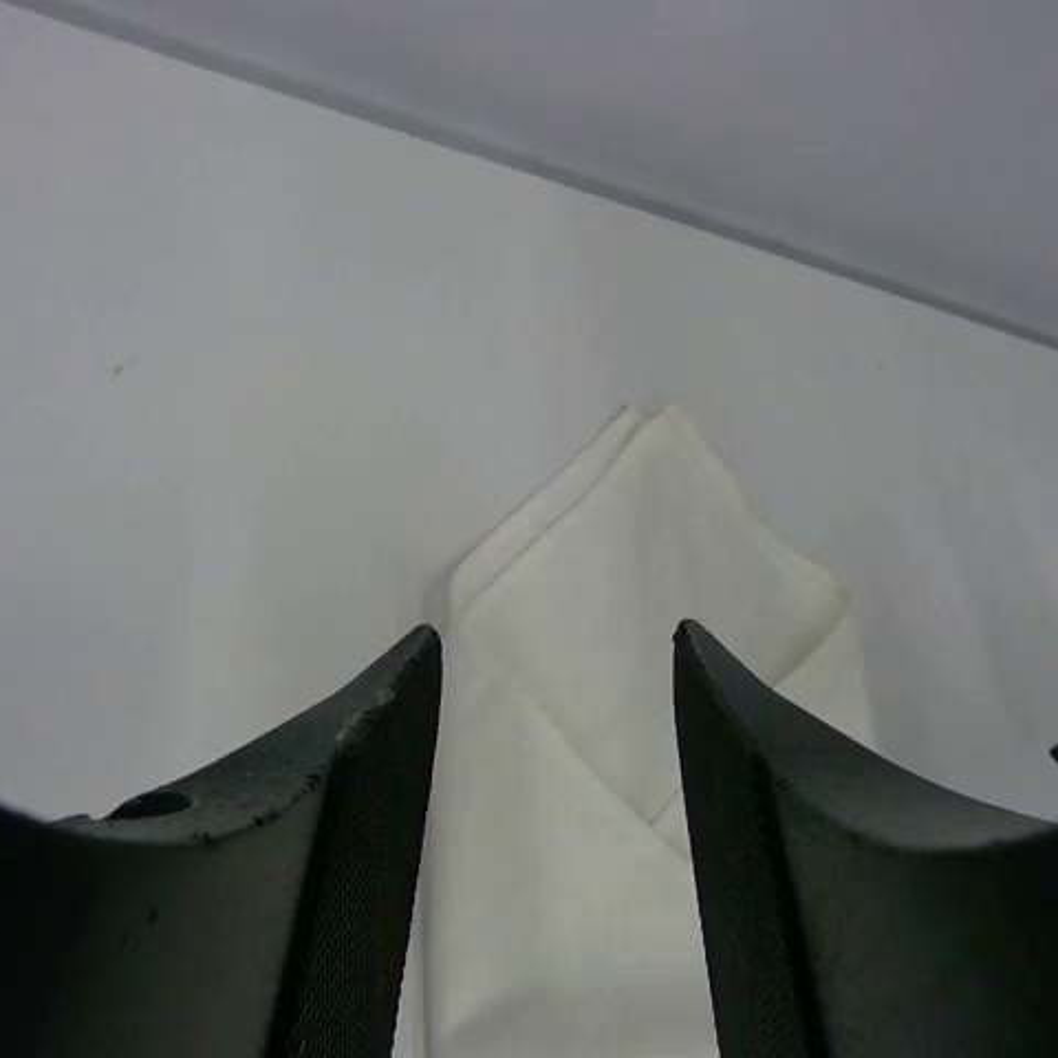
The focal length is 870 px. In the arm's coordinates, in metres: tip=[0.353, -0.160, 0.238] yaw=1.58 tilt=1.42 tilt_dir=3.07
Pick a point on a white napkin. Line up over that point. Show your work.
White napkin: at (558, 942)
Spot straight below the gripper: (296, 848)
Offset right in the image ≈ 0.110 m
Offset up in the image ≈ -0.029 m
Image right, in the arm's axes = (cos(yaw), sin(yaw)) = (cos(1.58), sin(1.58)) = (-0.009, 1.000)
Image up, in the arm's axes = (-sin(yaw), cos(yaw)) = (-1.000, -0.009)
Move = offset right × image right + offset up × image up = 0.110 × (-0.009, 1.000) + (-0.029) × (-1.000, -0.009) = (0.028, 0.110) m
Goal = tip + move = (0.353, -0.160) + (0.028, 0.110) = (0.381, -0.050) m
Distance to move = √(0.028² + 0.110²) = 0.114 m
Lined up before the move (within 0.02 m)? 0.114 ≥ 0.02, so no
